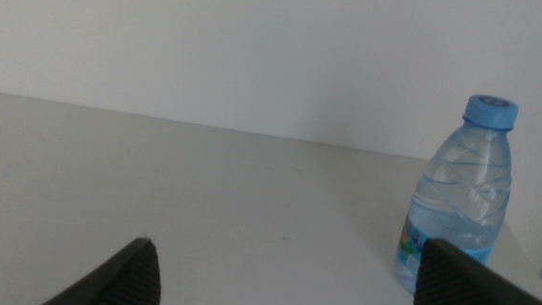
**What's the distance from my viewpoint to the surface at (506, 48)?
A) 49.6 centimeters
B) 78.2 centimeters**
A

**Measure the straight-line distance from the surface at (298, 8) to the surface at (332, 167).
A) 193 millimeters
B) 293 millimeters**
A

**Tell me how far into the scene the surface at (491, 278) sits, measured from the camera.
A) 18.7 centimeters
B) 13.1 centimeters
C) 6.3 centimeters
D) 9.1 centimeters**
D

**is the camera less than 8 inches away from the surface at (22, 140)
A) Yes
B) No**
B

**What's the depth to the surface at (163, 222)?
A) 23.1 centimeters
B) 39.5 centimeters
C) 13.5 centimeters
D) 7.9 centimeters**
B

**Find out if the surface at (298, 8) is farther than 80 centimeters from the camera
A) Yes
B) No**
B

